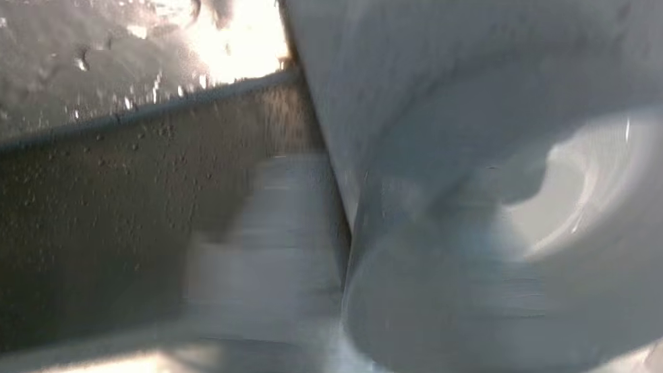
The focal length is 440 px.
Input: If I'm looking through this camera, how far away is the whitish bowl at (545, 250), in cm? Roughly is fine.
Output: Roughly 17 centimeters.
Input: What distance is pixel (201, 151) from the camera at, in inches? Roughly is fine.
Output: Maybe 13 inches.
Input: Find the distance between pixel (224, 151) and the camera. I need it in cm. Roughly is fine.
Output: Looks like 32 centimeters.
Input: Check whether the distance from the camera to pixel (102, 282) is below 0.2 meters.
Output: no
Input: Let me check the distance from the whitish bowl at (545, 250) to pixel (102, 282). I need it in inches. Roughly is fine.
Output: Looks like 10 inches.
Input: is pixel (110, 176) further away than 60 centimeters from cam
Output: no
